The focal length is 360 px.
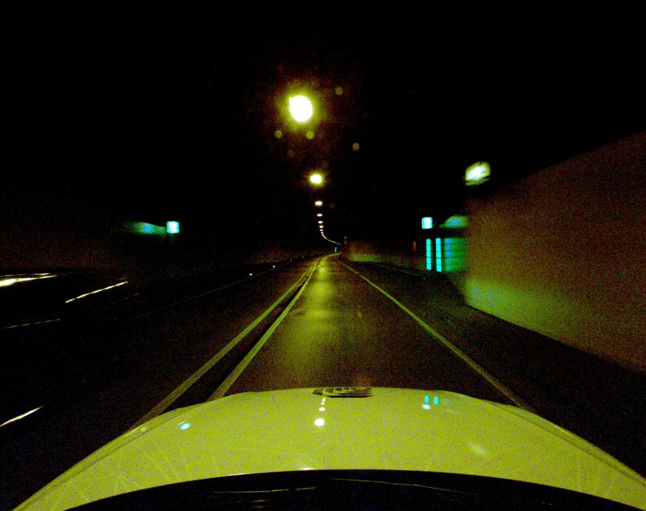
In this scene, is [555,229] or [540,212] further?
[540,212]

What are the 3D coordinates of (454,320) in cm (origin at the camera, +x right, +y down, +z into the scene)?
(259, 125, 697)

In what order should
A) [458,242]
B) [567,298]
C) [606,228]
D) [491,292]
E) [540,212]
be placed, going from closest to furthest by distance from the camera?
[606,228]
[567,298]
[540,212]
[491,292]
[458,242]

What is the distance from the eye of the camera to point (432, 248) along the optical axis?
67.3 feet

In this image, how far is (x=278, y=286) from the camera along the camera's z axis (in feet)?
52.1

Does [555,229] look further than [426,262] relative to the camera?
No

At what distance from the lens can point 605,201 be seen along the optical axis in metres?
4.19

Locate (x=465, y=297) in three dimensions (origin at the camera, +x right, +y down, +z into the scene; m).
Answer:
(3.83, 1.11, 9.47)

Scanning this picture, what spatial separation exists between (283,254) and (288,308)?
42.8 meters

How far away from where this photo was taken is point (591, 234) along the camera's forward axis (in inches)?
175

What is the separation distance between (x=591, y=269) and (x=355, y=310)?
547 centimetres

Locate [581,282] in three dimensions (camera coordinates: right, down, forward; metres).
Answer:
(3.45, 0.36, 4.67)

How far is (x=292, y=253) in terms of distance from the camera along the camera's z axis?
2633 inches

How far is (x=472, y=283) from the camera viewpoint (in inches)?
334

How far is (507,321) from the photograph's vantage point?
21.2 feet

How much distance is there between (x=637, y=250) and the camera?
3.74 metres

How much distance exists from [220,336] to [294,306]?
337cm

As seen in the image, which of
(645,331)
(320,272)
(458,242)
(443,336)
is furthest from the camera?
(320,272)

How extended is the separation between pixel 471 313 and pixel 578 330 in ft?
9.32

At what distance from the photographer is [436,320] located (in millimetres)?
7531

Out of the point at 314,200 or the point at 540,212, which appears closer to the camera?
the point at 540,212

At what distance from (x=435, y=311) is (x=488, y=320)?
1589 mm

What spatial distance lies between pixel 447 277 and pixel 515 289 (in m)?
8.87
